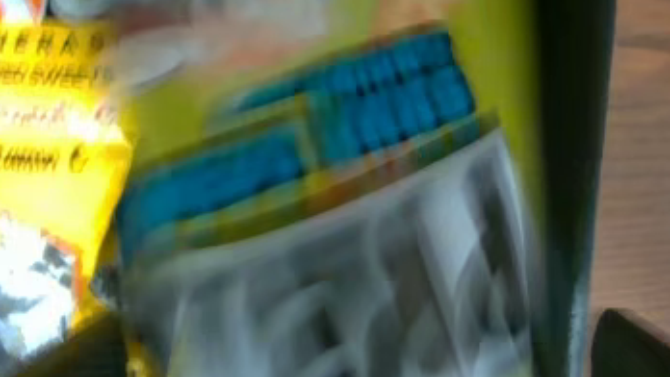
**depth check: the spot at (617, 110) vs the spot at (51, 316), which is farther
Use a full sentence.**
Comparing the spot at (51, 316) and the spot at (617, 110), the more distant object is the spot at (617, 110).

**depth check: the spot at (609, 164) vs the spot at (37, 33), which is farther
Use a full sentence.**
Comparing the spot at (37, 33) and the spot at (609, 164), the more distant object is the spot at (609, 164).

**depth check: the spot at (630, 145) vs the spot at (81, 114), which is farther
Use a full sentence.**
Comparing the spot at (81, 114) and the spot at (630, 145), the more distant object is the spot at (630, 145).

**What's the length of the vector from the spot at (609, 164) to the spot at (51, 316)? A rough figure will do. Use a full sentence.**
Taking depth into account, the spot at (609, 164) and the spot at (51, 316) are 16 cm apart.

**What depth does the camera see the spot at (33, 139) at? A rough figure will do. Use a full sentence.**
The scene depth at the spot at (33, 139) is 13 cm.

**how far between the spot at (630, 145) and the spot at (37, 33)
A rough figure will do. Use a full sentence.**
From the spot at (630, 145) to the spot at (37, 33) it is 16 cm.

